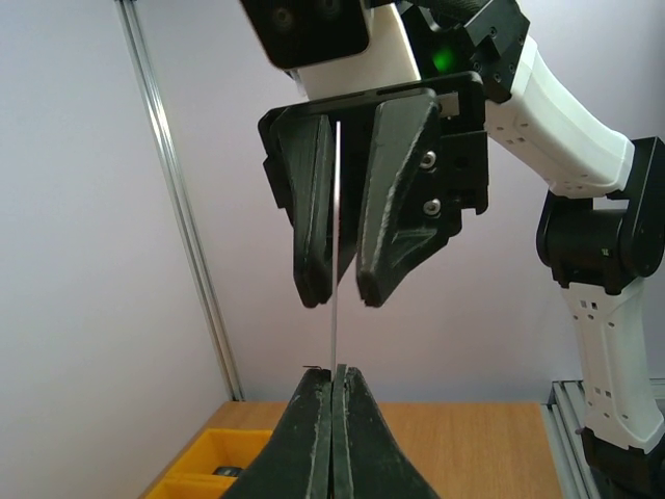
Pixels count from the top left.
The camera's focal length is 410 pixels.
> What's the z-distance of the point at (92, 427) from the camera?
675 mm
> What's the z-distance of the point at (147, 366) from the camera?
797 mm
> What's the z-distance of the point at (484, 471) from the camera?
625 mm
> What's the z-distance of the point at (558, 471) from the camera?
598 mm
